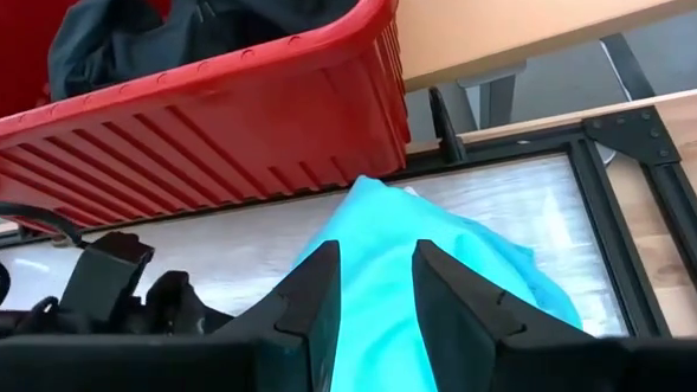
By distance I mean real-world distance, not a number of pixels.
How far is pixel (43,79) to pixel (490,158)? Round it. My estimate is 62 cm.
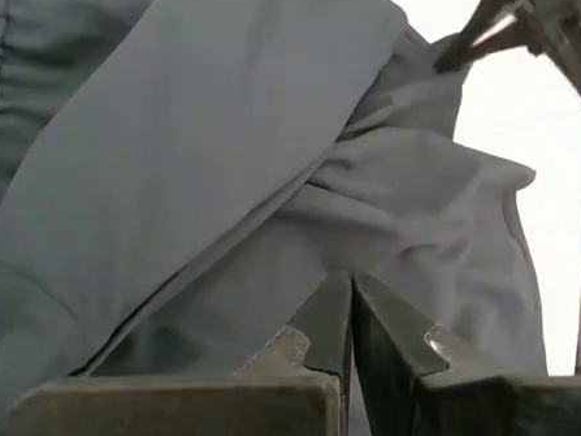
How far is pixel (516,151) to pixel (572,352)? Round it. My estimate is 20 cm.
